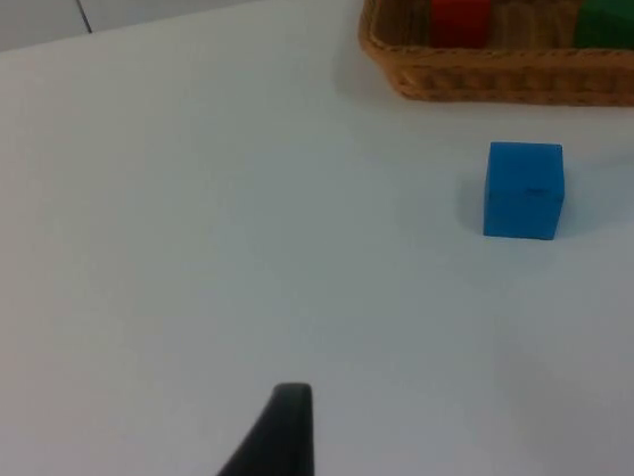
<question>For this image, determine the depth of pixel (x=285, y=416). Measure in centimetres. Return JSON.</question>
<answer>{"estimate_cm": 10.0}</answer>
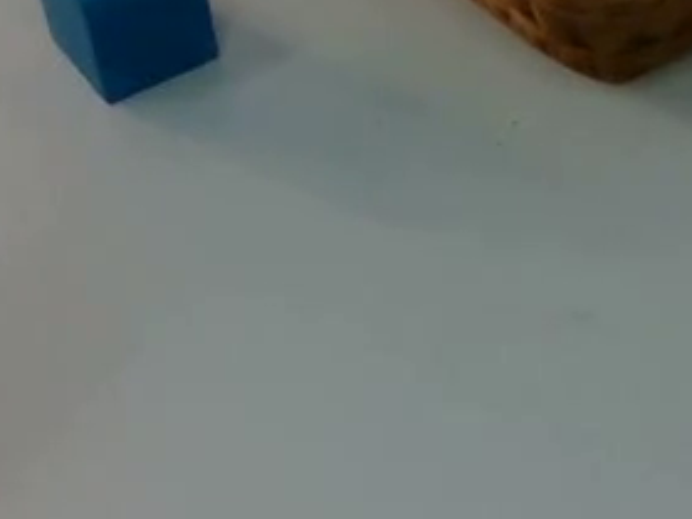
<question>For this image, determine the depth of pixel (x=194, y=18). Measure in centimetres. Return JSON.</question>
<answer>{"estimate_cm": 59.9}</answer>
